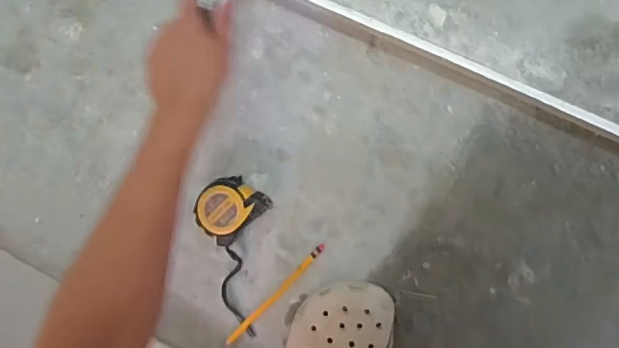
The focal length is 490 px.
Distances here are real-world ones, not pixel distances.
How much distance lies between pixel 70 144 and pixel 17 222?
12.6 cm

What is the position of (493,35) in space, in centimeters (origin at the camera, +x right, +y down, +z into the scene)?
(20.9, -15.8, 55.2)

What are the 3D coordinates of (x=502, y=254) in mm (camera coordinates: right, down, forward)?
(223, 92, 582)

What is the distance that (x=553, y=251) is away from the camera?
57.2 centimetres

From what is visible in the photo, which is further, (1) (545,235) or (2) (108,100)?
(2) (108,100)

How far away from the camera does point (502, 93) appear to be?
1.826ft

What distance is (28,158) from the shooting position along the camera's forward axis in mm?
665

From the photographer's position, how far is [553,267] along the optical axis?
57.5 centimetres

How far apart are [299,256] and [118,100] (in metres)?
0.307

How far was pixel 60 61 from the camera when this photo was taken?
644mm

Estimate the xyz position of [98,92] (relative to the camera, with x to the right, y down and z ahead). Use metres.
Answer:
(-0.277, -0.108, 0.641)

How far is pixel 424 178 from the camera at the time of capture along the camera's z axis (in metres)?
0.588

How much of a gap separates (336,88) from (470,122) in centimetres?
16.1

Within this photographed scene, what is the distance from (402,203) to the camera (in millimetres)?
597

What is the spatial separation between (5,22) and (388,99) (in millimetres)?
514

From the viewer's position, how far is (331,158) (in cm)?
60.0

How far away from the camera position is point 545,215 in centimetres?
56.7

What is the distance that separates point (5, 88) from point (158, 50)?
0.317m

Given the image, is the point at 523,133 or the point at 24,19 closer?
the point at 523,133

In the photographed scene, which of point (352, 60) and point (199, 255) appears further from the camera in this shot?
point (199, 255)

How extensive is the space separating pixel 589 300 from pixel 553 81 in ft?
0.827
